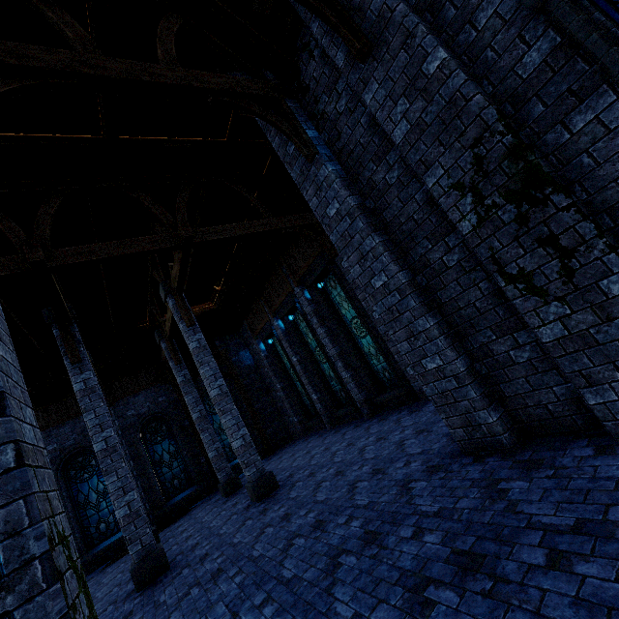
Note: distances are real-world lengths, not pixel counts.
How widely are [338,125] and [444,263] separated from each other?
9.39ft

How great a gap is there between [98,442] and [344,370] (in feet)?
25.6

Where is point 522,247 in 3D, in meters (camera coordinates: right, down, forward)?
(2.28, -0.67, 3.31)

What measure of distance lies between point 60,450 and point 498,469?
16347mm

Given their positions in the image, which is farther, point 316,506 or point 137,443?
point 137,443

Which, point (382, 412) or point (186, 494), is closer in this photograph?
point (382, 412)

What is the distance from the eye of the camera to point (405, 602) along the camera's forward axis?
270cm

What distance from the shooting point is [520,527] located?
9.18 feet

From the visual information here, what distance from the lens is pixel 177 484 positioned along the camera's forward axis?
47.9 feet

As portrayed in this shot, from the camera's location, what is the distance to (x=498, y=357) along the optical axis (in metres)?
4.14

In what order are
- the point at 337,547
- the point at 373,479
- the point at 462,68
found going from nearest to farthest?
1. the point at 462,68
2. the point at 337,547
3. the point at 373,479

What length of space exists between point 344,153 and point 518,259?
10.5ft

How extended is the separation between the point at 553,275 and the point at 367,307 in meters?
6.73

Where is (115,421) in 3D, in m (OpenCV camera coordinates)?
(-8.95, 5.16, 14.29)

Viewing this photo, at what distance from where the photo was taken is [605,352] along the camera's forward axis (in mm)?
3025

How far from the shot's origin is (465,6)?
332cm

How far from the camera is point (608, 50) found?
247cm

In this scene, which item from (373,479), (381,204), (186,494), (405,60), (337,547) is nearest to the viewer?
(405,60)

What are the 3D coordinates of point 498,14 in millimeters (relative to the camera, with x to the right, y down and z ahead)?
(1914, -2981, 3133)

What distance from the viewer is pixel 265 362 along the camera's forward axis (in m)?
17.1

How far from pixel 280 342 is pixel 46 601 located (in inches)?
541

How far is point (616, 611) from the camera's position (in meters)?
1.82

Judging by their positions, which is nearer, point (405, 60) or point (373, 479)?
point (405, 60)
